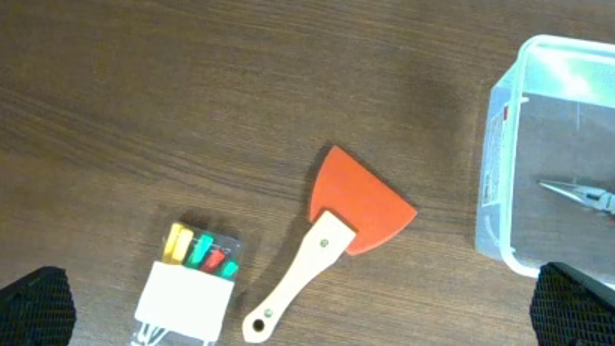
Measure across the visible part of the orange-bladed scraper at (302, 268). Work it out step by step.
Real span ≈ 17.7 cm
Edge pixels: (246, 338), (375, 179)
Apparent span = √((375 - 246)² + (338 - 179)²) = 205 px
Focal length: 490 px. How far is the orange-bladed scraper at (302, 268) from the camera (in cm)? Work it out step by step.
Depth = focal length × real span / apparent span = 490 × 17.7 / 205 = 42.3 cm
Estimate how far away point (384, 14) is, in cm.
49.7
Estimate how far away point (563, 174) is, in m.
0.454
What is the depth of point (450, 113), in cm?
47.0
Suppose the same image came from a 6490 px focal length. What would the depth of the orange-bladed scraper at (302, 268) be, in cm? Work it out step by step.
Depth = focal length × real span / apparent span = 6490 × 17.7 / 205 = 560.4 cm
